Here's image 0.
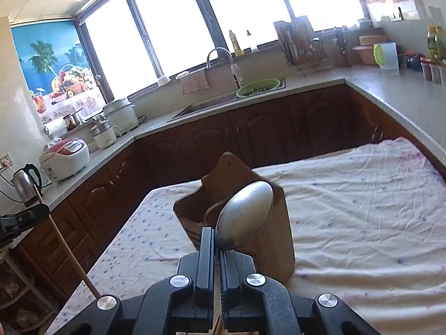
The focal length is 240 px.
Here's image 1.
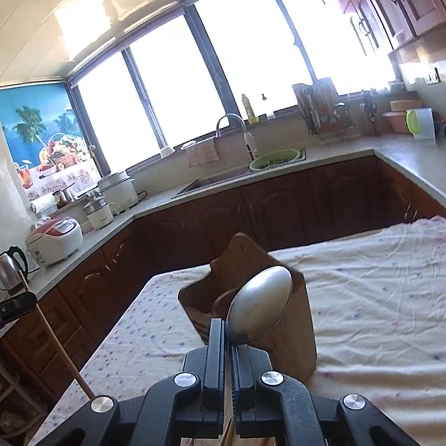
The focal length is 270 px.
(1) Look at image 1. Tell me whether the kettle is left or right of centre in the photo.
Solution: left
